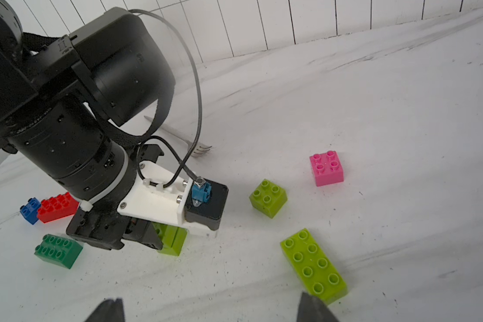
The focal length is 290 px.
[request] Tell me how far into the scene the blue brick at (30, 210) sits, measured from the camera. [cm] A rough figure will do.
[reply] about 49 centimetres
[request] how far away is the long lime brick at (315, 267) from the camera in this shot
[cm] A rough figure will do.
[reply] about 28 centimetres
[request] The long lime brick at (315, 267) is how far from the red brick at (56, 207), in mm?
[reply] about 401 millimetres
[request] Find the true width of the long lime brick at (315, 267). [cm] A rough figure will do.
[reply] about 3 centimetres
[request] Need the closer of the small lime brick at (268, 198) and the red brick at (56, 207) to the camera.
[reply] the small lime brick
